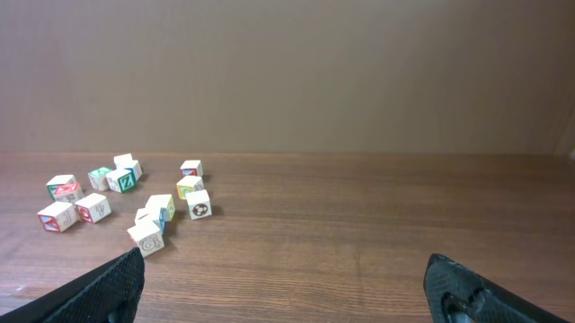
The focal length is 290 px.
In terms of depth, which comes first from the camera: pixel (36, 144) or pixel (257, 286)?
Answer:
pixel (257, 286)
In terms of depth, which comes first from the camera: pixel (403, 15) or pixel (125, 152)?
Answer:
pixel (403, 15)
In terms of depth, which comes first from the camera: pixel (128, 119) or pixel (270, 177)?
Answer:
pixel (270, 177)
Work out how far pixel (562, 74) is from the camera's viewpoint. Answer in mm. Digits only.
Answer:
524
